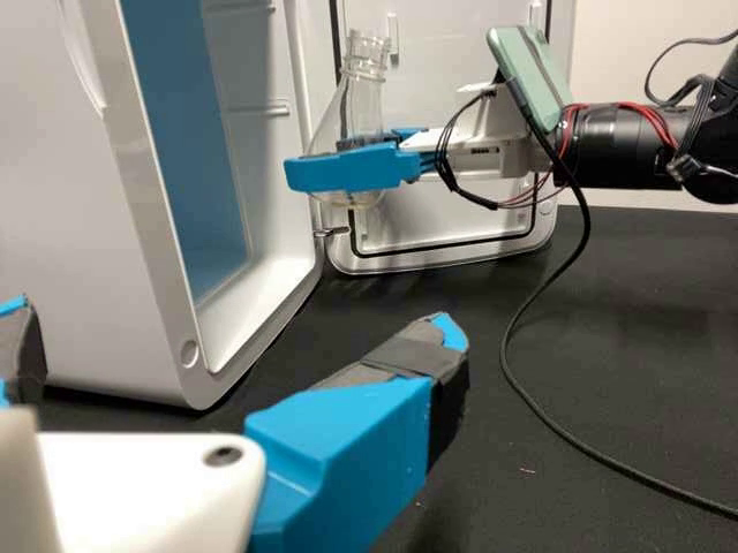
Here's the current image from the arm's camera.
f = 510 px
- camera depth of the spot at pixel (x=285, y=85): 362 millimetres
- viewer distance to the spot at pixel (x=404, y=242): 443 millimetres
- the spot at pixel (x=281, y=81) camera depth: 361 millimetres
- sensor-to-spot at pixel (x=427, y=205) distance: 440 millimetres
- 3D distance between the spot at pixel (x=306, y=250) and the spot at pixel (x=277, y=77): 126 millimetres
